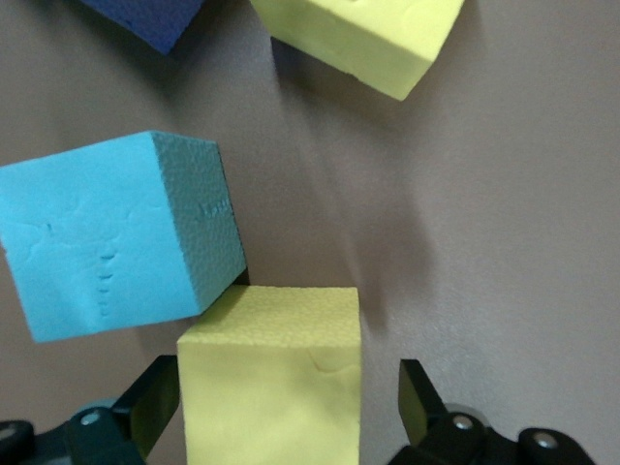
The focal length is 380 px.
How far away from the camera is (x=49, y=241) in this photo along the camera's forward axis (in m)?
0.117

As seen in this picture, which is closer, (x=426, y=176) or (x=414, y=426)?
(x=414, y=426)

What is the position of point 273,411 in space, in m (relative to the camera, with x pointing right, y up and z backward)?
(-0.013, -0.056, -0.121)

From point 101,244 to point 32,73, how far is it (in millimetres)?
111

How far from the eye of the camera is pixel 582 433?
0.575ft

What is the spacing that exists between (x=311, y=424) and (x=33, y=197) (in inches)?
4.45

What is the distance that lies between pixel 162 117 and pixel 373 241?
109 mm

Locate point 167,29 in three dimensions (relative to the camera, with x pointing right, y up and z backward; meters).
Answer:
(-0.058, 0.082, -0.147)

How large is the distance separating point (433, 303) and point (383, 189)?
5.7 cm

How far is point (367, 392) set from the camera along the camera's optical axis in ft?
0.593

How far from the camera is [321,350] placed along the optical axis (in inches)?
4.61

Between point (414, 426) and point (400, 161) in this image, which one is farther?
point (400, 161)

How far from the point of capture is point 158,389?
131mm

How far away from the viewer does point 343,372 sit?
0.384 feet

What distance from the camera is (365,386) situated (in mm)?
180

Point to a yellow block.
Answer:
(272, 379)

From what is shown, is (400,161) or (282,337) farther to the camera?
(400,161)

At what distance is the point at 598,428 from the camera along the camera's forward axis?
0.174 m
